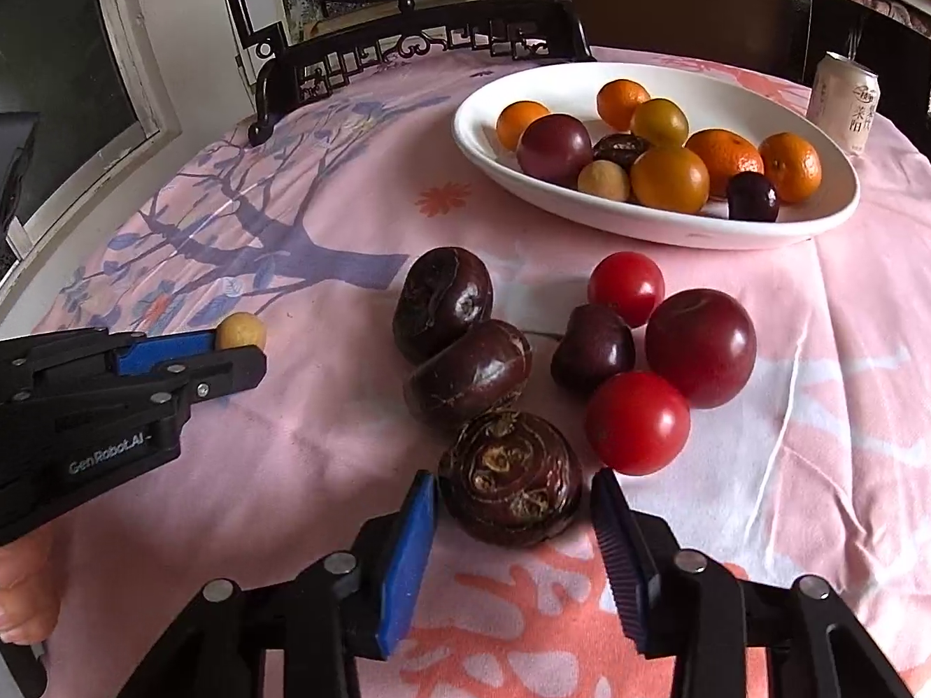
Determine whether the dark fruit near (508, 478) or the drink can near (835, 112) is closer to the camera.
the dark fruit
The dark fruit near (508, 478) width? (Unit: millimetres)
38 millimetres
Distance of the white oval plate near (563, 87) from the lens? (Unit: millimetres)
288 millimetres
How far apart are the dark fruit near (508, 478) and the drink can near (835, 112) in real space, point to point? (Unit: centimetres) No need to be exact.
40 centimetres
